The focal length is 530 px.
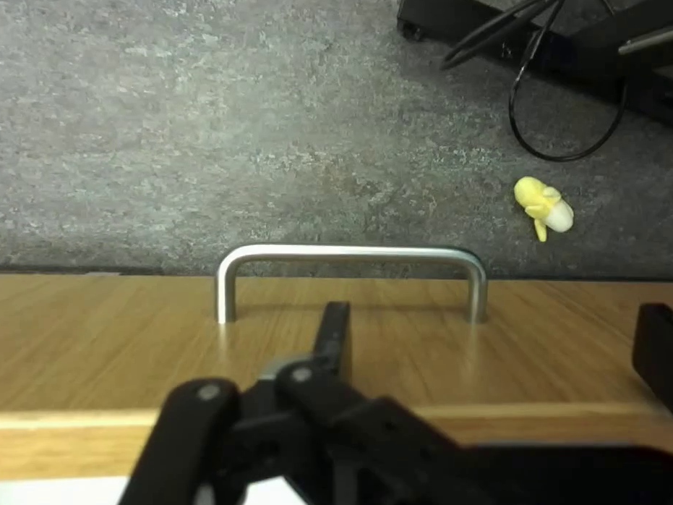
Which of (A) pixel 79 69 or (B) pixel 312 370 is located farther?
(A) pixel 79 69

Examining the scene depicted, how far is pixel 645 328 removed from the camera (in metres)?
0.148

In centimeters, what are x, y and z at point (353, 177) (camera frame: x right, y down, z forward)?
(3.0, -13.1, 92.8)

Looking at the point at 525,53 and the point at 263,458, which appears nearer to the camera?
the point at 263,458

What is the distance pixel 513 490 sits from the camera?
0.074 metres

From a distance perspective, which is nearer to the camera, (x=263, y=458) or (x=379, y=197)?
(x=263, y=458)

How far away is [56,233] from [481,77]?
2.508 feet

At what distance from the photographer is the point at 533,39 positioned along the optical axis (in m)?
0.838

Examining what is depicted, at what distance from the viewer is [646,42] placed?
372 mm

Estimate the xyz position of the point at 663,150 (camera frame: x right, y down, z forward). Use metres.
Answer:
(0.599, -0.187, 0.924)

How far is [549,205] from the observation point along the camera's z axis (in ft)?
2.945

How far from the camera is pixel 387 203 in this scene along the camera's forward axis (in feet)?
3.074

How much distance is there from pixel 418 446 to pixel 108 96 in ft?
3.092

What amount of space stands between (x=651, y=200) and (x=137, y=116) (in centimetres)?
92.0

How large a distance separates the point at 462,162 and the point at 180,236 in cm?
50.7

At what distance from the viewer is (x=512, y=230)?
94.8 cm

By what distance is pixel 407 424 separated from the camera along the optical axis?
90 millimetres
